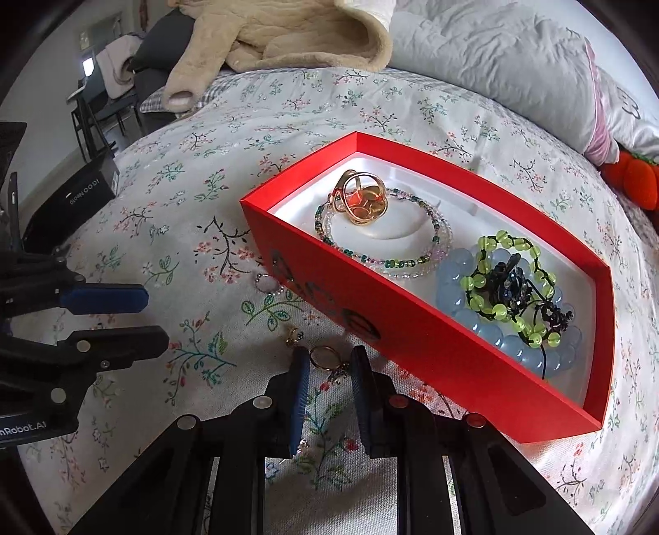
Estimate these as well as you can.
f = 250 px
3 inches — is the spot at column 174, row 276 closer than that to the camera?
Nope.
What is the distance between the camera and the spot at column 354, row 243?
Approximately 4.5 inches.
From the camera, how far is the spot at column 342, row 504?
Approximately 3.1 inches.
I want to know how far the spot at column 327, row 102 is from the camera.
Approximately 12.9 inches.
